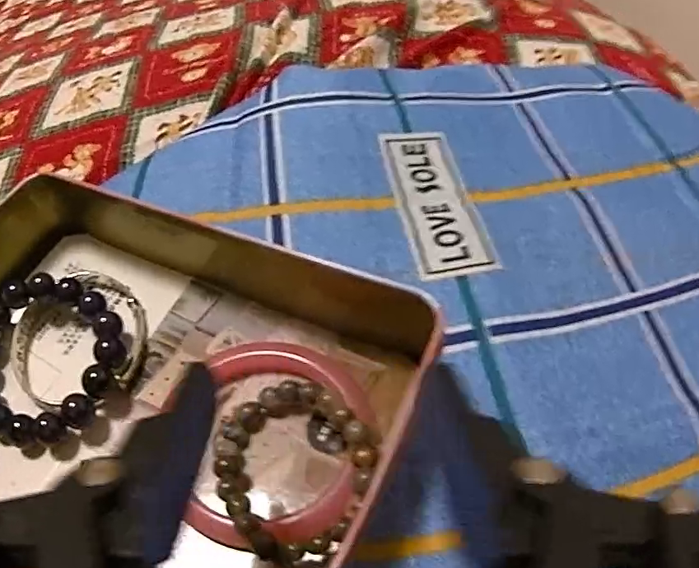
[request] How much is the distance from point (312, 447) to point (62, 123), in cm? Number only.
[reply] 33.4
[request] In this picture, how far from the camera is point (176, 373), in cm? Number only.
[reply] 18.8
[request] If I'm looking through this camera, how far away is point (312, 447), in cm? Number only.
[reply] 16.9
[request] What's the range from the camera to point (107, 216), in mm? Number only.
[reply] 205
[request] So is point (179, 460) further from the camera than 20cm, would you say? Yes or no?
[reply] no
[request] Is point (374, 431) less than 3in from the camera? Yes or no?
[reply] no
